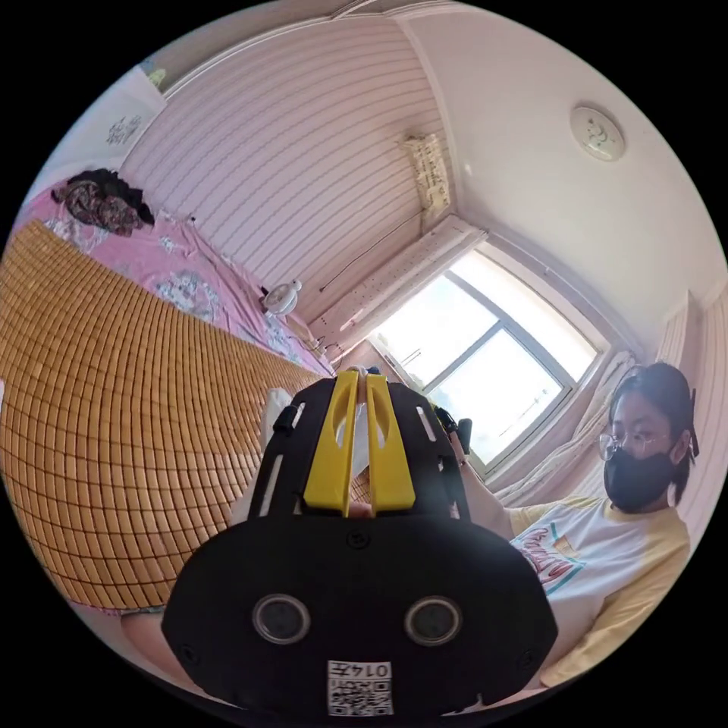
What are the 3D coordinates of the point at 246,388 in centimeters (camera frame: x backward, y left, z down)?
(-66.9, 41.4, 5.8)

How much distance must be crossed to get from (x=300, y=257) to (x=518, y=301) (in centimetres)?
247.2

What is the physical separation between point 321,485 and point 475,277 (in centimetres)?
302.9

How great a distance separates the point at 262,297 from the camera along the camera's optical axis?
1.342 m

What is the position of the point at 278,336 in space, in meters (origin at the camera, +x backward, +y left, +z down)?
(-1.255, 0.543, -0.219)

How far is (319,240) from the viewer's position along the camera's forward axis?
5.802ft

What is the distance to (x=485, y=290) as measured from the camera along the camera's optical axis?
231.2 cm

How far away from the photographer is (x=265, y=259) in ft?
5.285

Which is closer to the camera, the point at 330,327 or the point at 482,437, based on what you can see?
the point at 482,437

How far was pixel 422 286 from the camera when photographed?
2250 millimetres

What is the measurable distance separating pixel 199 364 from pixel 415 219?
8.689ft

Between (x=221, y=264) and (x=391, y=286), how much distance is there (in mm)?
1733

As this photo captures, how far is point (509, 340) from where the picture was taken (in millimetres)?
2004

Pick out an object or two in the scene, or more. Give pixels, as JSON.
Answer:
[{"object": "woven bamboo mat bed", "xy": [114, 425]}, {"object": "white short-sleeve cotton shirt", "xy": [362, 428]}]

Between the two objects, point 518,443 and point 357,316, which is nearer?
point 518,443

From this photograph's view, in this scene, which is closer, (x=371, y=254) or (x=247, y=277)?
(x=247, y=277)

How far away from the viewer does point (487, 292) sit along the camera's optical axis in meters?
2.294

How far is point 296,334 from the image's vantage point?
5.131 feet
